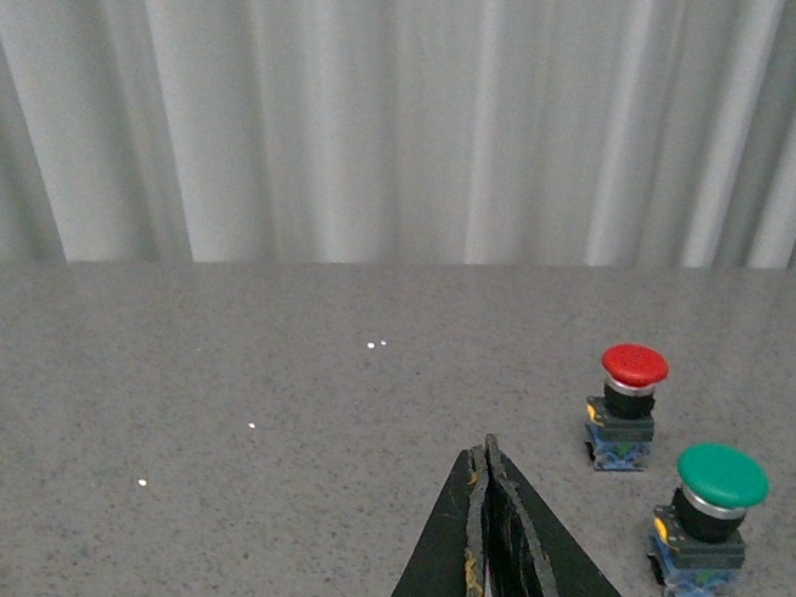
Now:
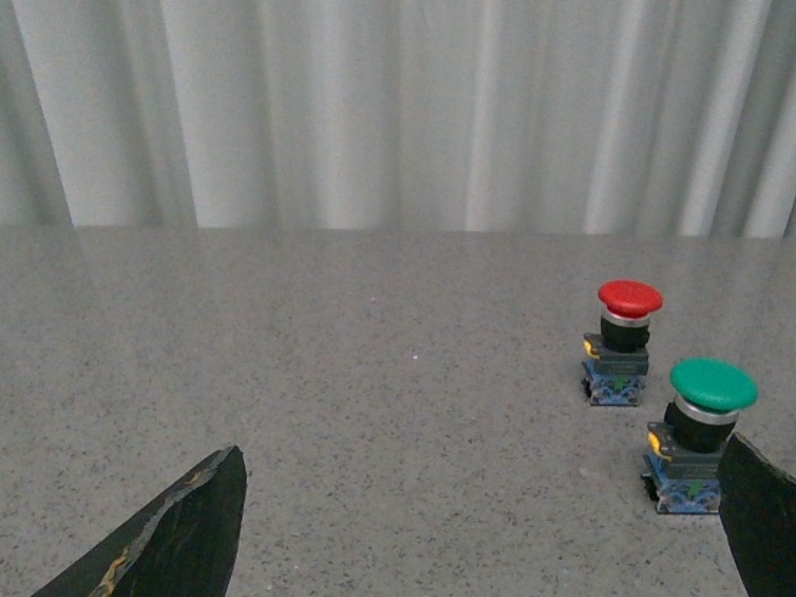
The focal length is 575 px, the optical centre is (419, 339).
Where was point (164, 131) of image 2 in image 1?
[157, 165]
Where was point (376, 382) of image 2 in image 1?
[374, 444]
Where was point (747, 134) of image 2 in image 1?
[751, 165]
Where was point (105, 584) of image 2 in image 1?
on the gripper
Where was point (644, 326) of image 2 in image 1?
[649, 394]
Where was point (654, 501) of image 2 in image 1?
[661, 586]
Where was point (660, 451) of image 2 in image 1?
[667, 540]
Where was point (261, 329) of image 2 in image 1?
[257, 382]
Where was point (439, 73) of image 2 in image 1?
[437, 107]
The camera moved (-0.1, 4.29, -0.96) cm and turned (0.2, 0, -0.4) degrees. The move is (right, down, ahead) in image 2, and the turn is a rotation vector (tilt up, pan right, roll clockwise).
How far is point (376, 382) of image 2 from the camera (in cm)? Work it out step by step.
In image 1: (374, 444)
Lens distortion: small
With the camera's turn undone = (374, 444) rotated by (-0.2, 0, 0.4) degrees = (373, 446)
Shift in y = 446 - 382 = 64 px
Pixels from centre = 446 - 339 = 107 px
Depth = (focal length · move down - pixels from centre · move ahead) / shift = (575 · 4.29 - 107 · (-0.96)) / 64 = (2466.75 - (-102.72)) / 64 = 2569.47 / 64 = 40.1 cm
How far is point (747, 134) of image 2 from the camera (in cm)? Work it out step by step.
In image 1: (751, 165)
Lens distortion: small
With the camera's turn undone = (751, 165) rotated by (-0.2, 0, 0.4) degrees = (752, 170)
Shift in y = 170 - 134 = 36 px
Pixels from centre = 170 - 339 = -169 px
Depth = (focal length · move down - pixels from centre · move ahead) / shift = (575 · 4.29 - (-169) · (-0.96)) / 36 = (2466.75 - 162.24) / 36 = 2304.51 / 36 = 64.0 cm
